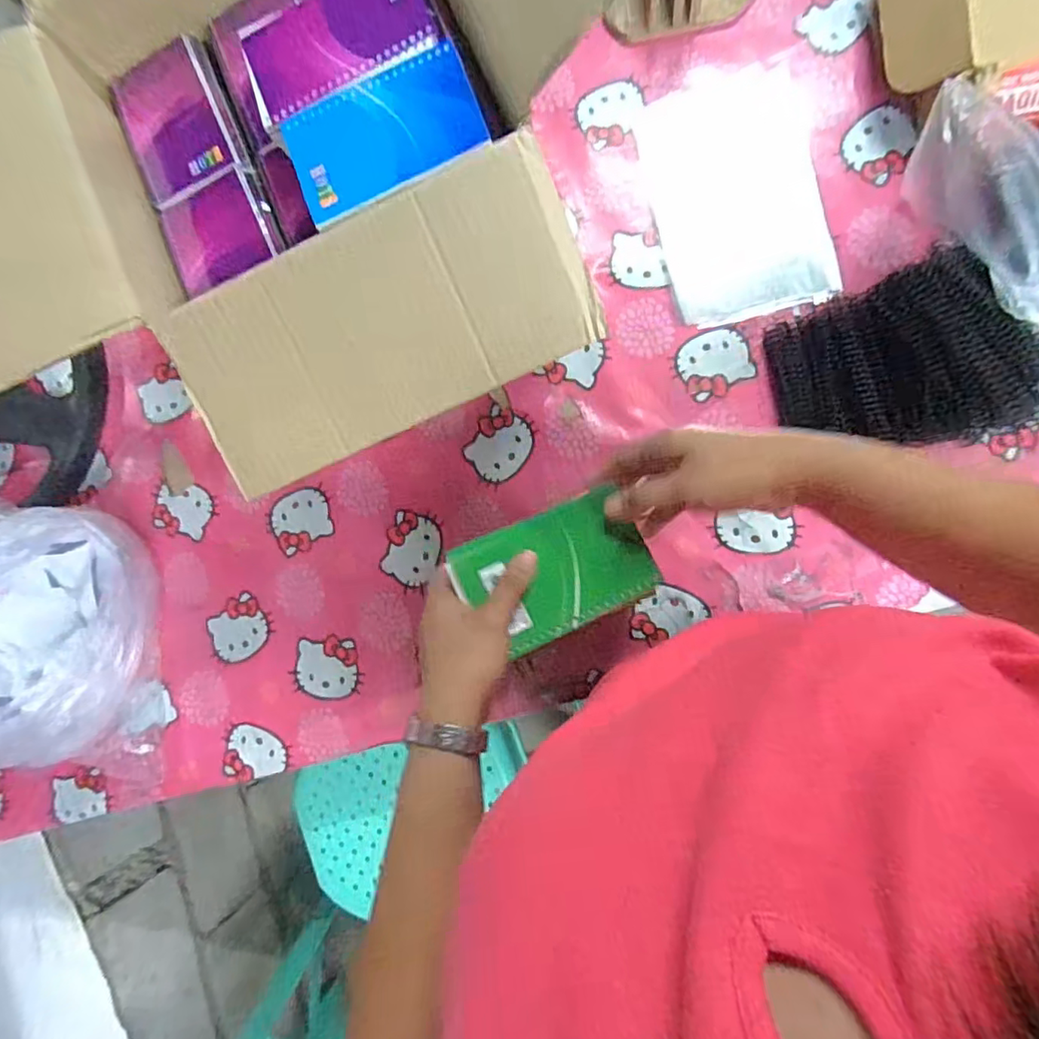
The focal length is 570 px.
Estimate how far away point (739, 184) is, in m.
0.638
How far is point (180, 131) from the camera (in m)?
0.487
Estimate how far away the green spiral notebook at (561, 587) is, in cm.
41.3
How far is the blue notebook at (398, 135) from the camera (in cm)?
38.9
